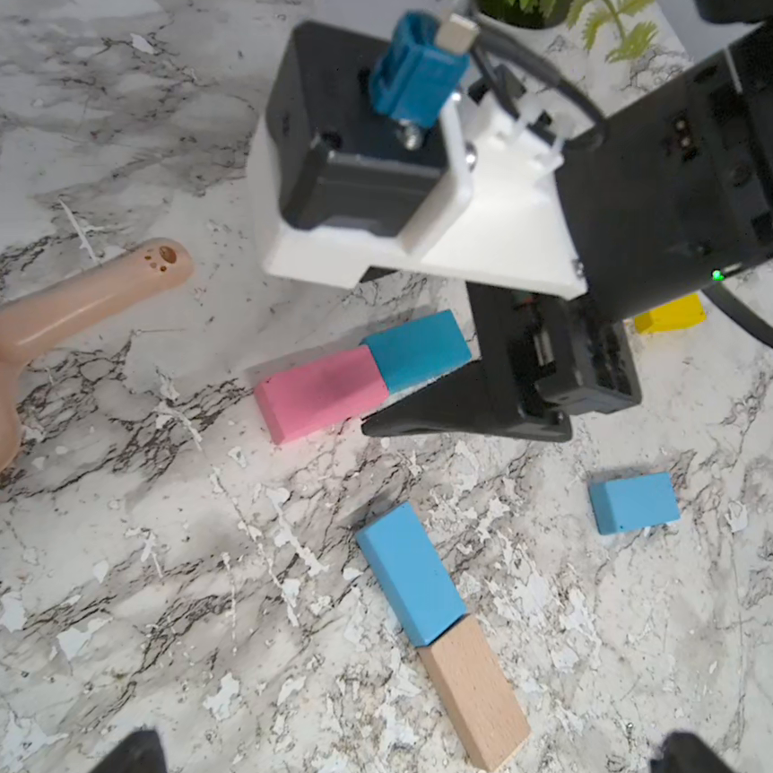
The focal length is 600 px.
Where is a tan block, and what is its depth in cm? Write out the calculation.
Location: (484, 710)
Edges: (447, 709), (506, 680)
Apparent size = √((506 − 447)² + (709 − 680)²) = 66 px
Physical size ≈ 3.2 cm
Distance from the camera = focal length × physical size ÷ apparent size = 600 × 3.2 ÷ 66 = 29.1 cm
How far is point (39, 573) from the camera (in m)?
0.23
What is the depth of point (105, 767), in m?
0.08
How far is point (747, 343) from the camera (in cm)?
49.2
